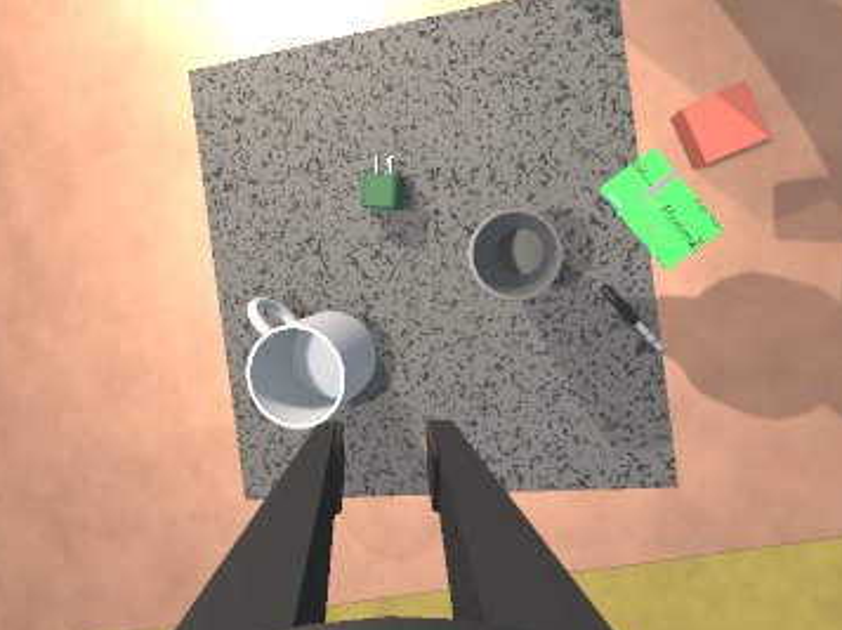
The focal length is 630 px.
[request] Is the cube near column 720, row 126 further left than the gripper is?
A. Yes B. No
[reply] B
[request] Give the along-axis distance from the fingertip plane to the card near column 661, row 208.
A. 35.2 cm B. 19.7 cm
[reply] A
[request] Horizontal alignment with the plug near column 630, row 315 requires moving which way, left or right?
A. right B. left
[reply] A
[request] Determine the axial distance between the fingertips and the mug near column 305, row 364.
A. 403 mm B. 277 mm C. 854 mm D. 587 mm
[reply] A
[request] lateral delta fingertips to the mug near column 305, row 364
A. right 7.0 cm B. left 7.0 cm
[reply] B
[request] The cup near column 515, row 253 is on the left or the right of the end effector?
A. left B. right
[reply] B
